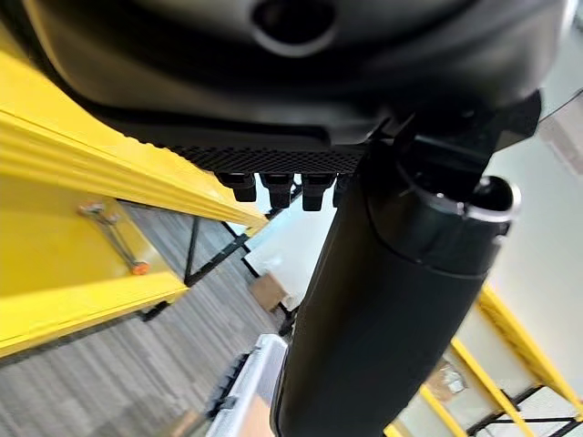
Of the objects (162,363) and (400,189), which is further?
(162,363)

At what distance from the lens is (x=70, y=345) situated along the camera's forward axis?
747 mm

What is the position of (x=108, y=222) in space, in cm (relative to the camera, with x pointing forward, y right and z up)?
(85.6, -60.1, 2.3)

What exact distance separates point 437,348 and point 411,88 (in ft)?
0.169

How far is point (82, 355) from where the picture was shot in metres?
0.755

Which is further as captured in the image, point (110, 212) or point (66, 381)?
point (110, 212)

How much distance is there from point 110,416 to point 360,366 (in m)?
0.944

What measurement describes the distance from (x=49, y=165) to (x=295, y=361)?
285mm

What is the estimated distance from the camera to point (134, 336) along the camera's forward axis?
2.980 feet

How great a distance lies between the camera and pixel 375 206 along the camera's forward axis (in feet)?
0.172

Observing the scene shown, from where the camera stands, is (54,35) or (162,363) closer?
(54,35)

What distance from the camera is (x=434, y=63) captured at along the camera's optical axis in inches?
1.70

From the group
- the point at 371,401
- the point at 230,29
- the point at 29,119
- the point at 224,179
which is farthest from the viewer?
the point at 29,119

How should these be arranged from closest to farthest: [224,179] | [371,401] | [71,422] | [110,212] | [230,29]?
[230,29] < [371,401] < [224,179] < [71,422] < [110,212]

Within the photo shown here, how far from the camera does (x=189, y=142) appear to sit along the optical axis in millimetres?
62

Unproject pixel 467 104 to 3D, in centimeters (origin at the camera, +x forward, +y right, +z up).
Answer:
(4.9, 3.0, 2.3)

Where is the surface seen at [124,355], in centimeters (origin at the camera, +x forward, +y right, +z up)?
(84.7, -54.8, -38.6)

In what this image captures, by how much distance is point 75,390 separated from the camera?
0.685 metres

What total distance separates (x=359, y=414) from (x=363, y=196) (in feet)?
0.178

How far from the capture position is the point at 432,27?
0.039m

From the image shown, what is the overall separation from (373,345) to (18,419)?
0.854 m

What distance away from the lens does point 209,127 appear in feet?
0.182

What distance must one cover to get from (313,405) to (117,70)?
0.270 ft
